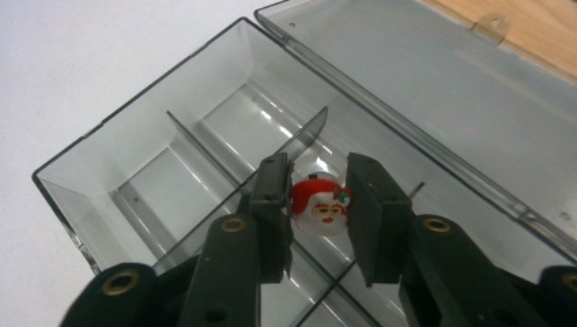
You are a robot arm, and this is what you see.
How far does the spot at 159,247 lie from the point of view of this shot? A rough figure will do.
Approx. 154mm.
Find the depth of the spot at 378,127. A rough figure will do.
Approx. 137mm.
In this image, which is closer: the spot at 527,254 or the spot at 353,42?
The spot at 527,254.
Find the depth of the spot at 17,247. A rough figure will do.
Approx. 159mm.
